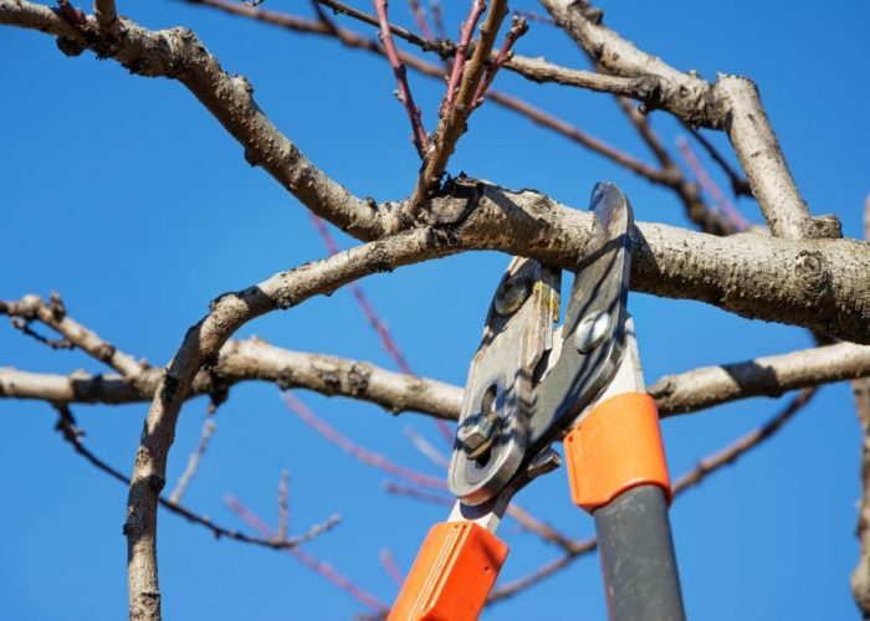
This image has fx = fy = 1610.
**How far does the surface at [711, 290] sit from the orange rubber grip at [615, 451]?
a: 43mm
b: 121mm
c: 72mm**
b: 121mm

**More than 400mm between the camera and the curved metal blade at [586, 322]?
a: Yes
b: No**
a: Yes

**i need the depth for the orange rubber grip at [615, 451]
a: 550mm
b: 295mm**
a: 550mm

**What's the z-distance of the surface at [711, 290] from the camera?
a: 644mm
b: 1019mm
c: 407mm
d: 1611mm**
a: 644mm

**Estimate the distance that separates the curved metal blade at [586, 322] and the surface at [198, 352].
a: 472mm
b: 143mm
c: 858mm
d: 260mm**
b: 143mm

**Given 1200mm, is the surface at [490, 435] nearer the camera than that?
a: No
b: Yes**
b: Yes

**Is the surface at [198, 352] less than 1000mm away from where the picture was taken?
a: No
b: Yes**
b: Yes

